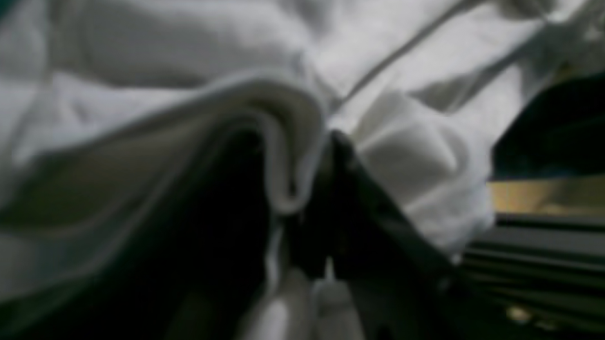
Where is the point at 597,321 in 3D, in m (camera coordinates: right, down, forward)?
(0.208, 0.107, 0.236)

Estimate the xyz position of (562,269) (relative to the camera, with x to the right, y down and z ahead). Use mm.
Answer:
(192, 74, 251)

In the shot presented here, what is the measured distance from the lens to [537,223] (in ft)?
0.95

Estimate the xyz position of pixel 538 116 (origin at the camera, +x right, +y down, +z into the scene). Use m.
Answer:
(0.651, -0.147, 0.956)

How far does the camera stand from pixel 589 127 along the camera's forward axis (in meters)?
0.84

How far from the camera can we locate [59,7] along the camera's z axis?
129mm

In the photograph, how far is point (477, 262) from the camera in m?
0.29

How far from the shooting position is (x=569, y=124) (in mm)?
882

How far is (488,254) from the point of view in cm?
28.9

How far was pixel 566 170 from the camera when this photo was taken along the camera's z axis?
93.5 centimetres

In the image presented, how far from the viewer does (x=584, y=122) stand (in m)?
0.85

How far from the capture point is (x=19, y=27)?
4.88 inches
